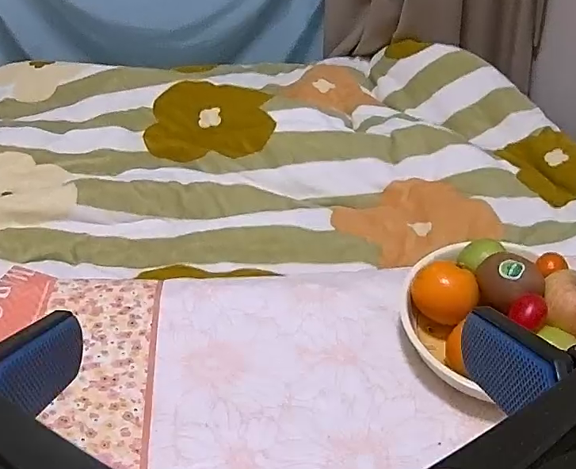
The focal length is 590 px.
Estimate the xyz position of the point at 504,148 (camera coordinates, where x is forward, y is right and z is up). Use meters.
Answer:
(1.173, 0.453, 0.172)

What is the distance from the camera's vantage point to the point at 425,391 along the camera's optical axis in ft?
1.51

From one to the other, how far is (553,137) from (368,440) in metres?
0.94

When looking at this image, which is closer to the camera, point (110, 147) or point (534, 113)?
point (110, 147)

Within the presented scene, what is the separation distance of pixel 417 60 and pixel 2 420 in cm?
138.9

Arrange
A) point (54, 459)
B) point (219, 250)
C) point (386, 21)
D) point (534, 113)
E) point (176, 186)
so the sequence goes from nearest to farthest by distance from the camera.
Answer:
1. point (54, 459)
2. point (219, 250)
3. point (176, 186)
4. point (534, 113)
5. point (386, 21)

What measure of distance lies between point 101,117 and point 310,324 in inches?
32.73

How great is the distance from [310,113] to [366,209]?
254mm

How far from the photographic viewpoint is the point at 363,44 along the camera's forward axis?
1.47 m

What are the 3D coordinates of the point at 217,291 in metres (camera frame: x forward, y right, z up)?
(0.557, -0.066, -0.054)

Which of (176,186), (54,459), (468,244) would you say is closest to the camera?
(54,459)

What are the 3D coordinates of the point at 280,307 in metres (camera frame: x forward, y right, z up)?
(0.542, -0.007, -0.067)

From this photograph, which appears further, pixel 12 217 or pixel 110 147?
pixel 110 147

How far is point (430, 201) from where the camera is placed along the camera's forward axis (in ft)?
3.24

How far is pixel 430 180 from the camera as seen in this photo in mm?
1032

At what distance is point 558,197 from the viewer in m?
1.01

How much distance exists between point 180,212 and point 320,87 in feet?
1.75

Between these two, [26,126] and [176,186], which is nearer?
[176,186]

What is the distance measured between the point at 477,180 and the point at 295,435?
2.360 feet

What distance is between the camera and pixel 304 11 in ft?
5.38

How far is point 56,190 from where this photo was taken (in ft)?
3.17

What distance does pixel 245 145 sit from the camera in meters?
1.08

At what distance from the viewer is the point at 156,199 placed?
97.3 centimetres
